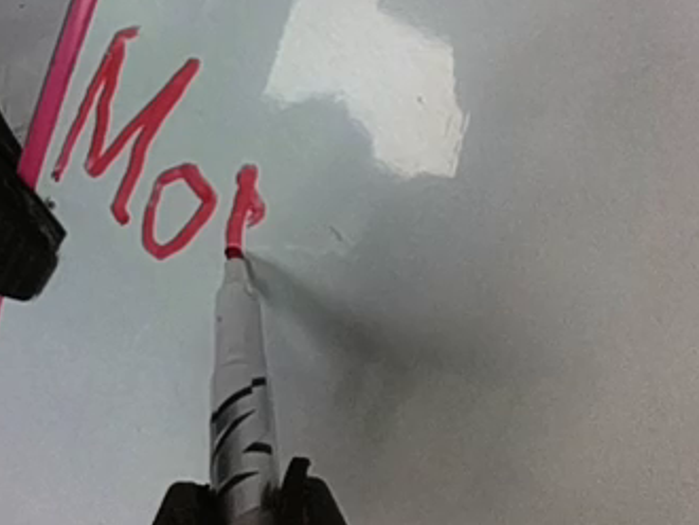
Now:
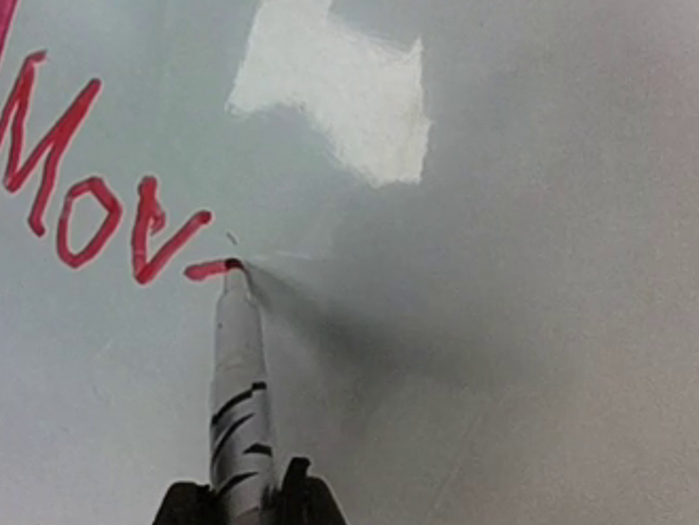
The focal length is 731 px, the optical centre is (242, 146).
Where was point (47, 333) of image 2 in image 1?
[125, 326]
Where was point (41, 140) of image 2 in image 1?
[129, 122]
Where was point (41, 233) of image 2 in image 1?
[124, 222]
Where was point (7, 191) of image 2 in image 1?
[88, 175]
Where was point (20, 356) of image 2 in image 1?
[93, 350]
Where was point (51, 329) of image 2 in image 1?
[130, 322]
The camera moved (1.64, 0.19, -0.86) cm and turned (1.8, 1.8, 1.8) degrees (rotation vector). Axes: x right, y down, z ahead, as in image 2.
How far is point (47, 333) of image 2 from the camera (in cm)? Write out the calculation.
Same point in image 1: (125, 326)
Lens distortion: too large to triangulate
Estimated depth ~ 16.5 cm
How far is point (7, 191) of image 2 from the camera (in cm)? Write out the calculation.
Same point in image 1: (88, 175)
Lens distortion: too large to triangulate
Estimated depth ~ 16.3 cm
